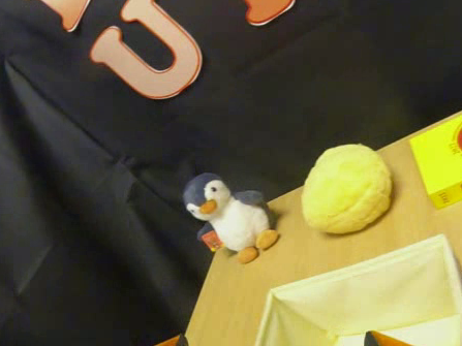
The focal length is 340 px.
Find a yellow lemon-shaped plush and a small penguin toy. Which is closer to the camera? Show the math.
Yellow lemon-shaped plush: at (346, 187), depth ≈ 51.7 cm
Small penguin toy: at (232, 211), depth ≈ 69.9 cm
Comparison: 51.7 < 69.9
Answer: yellow lemon-shaped plush
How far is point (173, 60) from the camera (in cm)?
76.0
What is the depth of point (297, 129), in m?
0.84
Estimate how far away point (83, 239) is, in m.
0.95
